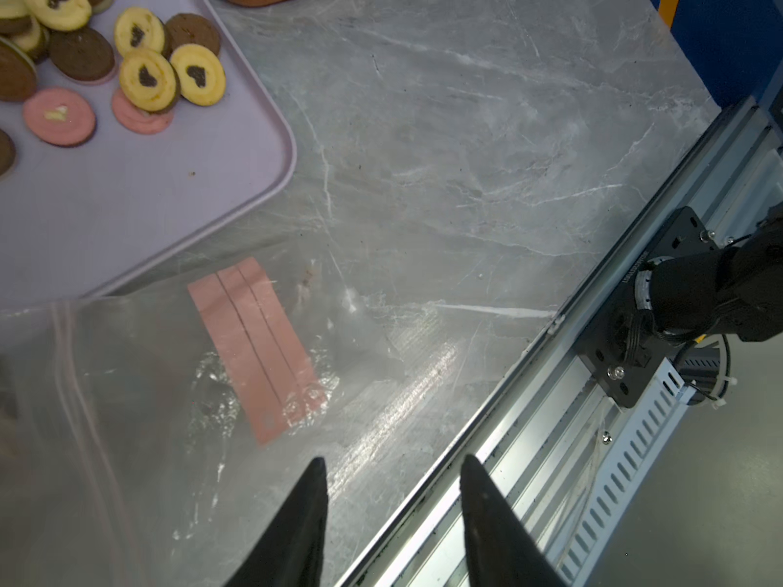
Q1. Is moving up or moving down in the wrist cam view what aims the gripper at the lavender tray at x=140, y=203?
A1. up

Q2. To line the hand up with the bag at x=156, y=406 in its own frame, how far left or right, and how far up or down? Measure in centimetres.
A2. 13.5 left, 5.1 down

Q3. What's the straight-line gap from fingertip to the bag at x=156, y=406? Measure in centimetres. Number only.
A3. 16.2

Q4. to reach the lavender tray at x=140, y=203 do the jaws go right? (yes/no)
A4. No.

